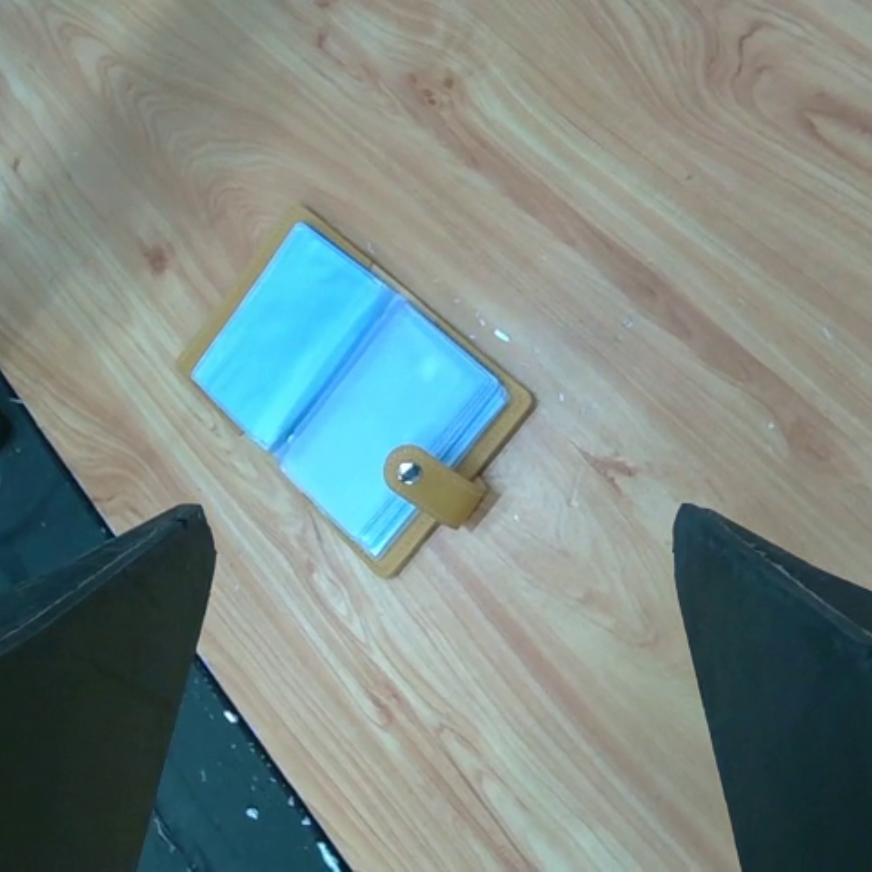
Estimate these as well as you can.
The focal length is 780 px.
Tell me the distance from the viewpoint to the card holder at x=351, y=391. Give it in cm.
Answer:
35.1
